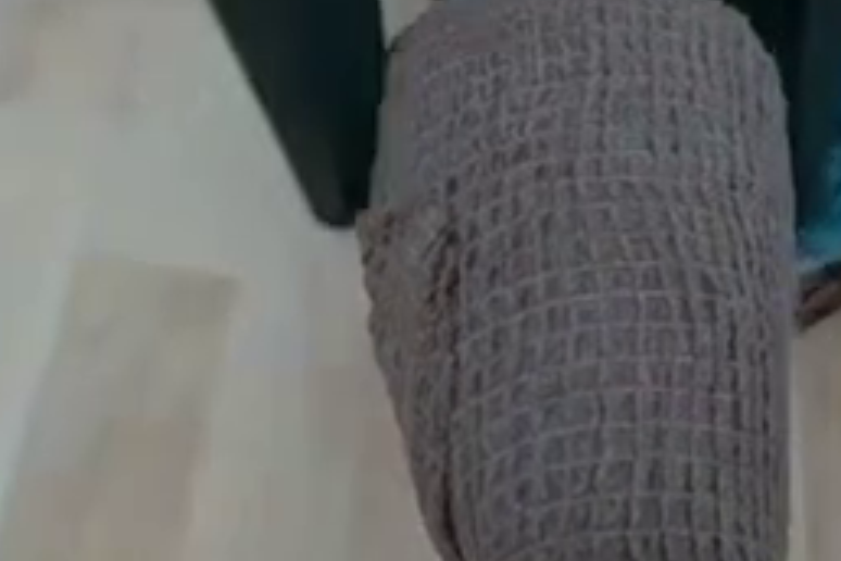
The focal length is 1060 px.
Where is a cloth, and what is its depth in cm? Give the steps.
Location: (581, 216)
Edge pixels: (418, 494), (787, 494)
Size in the image = 787 - 418 = 369 px
Physical size ≈ 3.3 cm
Depth = focal length * physical size / size in the image = 1060 * 3.3 / 369 = 9.5 cm
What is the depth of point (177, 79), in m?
0.363
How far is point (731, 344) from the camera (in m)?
0.092
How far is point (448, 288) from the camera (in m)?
0.098
